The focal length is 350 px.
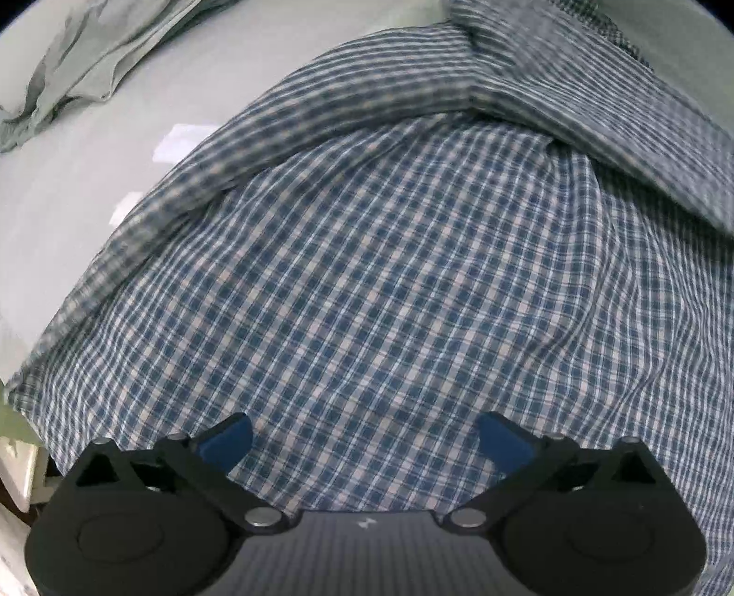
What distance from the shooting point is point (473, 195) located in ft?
0.63

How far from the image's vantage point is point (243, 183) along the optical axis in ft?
0.62

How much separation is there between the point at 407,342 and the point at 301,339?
0.05 metres

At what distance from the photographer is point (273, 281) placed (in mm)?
175

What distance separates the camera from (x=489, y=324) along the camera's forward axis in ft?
0.55

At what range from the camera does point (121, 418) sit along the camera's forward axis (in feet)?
0.49

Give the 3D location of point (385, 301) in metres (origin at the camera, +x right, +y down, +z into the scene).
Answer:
(0.009, 0.002, 0.173)

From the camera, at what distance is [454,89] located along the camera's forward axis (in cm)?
19.5

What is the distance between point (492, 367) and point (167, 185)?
21.0cm

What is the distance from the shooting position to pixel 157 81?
268 millimetres

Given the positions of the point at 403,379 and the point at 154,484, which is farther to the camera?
the point at 403,379

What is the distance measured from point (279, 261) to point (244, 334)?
4.3 cm

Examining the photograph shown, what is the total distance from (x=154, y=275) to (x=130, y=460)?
0.14 metres

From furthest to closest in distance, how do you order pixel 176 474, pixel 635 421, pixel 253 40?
pixel 253 40 → pixel 635 421 → pixel 176 474

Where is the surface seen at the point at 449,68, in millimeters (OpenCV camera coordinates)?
(57, -160, 194)

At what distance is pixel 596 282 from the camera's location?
16.5 cm

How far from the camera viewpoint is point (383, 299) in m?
0.17

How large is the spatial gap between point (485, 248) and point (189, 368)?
17.2 centimetres

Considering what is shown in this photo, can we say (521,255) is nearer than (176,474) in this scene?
No

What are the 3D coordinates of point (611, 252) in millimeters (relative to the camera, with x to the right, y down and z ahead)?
(156, -32, 179)

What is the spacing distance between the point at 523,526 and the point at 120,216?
27.9cm

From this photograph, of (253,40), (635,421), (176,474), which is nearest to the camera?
(176,474)

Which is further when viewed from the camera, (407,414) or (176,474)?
(407,414)
